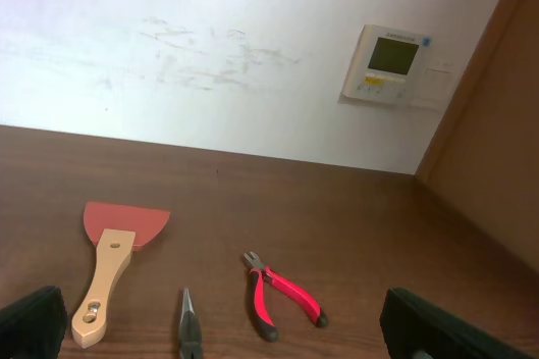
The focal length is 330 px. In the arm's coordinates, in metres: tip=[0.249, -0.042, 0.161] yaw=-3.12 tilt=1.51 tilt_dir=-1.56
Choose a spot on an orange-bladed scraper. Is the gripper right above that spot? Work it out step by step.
Orange-bladed scraper: pixel (122, 225)
Going straight down, the gripper lands: below the picture
Error right in the picture ≈ -0.086 m
Error up in the picture ≈ 0.239 m
Picture right, in the arm's axes = (cos(yaw), sin(yaw)) = (cos(-3.12), sin(-3.12)) = (-1.000, -0.022)
Picture up, in the arm's axes = (-sin(yaw), cos(yaw)) = (0.022, -1.000)
Move = error right × picture right + error up × picture up = -0.086 × (-1.000, -0.022) + 0.239 × (0.022, -1.000) = (0.091, -0.237) m
New position = tip + move = (0.249, -0.042) + (0.091, -0.237) = (0.340, -0.279) m
Distance to move = √(0.091² + (-0.237)²) = 0.254 m
Lined up (within 0.02 m)? 0.254 ≥ 0.02, so no
